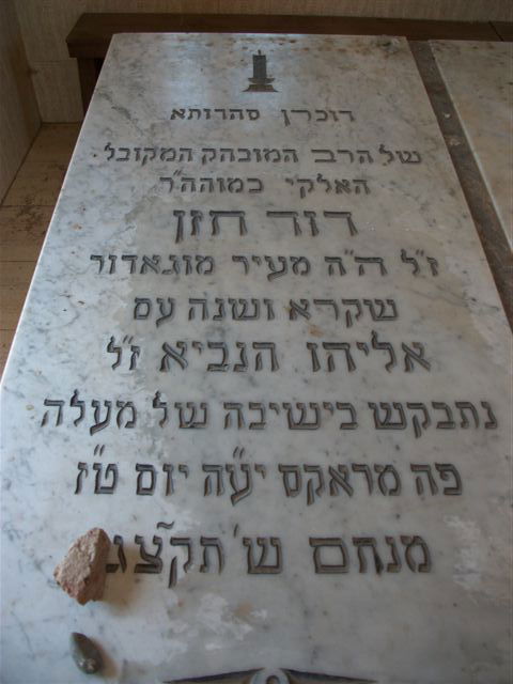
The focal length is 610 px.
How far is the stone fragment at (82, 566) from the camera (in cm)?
80.9
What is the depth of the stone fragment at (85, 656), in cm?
75.4
